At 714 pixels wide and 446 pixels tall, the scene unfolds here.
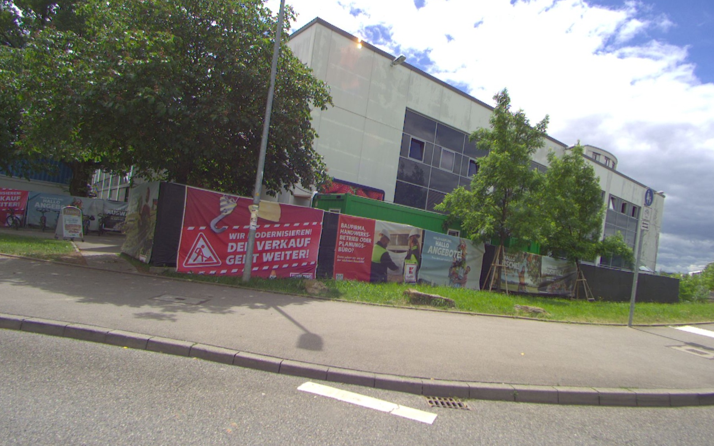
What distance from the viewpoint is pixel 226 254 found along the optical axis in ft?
33.5

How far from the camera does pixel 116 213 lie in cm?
2542

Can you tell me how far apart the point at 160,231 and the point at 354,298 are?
15.2ft

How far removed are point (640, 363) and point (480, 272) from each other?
9904 millimetres

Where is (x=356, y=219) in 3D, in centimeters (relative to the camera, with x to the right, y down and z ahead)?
(0, -10, 1209)

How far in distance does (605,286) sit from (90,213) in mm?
29289

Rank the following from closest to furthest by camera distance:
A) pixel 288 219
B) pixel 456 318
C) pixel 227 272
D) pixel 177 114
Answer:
1. pixel 456 318
2. pixel 177 114
3. pixel 227 272
4. pixel 288 219

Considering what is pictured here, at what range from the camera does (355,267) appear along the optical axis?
12.2 m

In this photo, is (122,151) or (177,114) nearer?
(177,114)

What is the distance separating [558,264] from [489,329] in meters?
13.8

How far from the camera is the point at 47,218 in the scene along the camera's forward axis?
921 inches

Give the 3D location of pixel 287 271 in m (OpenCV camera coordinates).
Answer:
(-1.81, 1.23, 10.92)

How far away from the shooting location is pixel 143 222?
1065 cm

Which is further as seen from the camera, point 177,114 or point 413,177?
point 413,177

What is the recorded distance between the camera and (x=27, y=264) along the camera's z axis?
343 inches

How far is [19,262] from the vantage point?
884 centimetres

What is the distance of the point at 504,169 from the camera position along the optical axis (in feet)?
50.9

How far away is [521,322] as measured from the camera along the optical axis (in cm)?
856

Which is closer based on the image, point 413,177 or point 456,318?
point 456,318

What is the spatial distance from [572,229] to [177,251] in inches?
663

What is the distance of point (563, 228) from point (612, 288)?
21.7 feet

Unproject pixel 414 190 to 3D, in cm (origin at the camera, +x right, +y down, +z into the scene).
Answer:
(309, -163, 2213)

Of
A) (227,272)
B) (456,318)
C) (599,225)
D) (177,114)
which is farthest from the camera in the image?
(599,225)
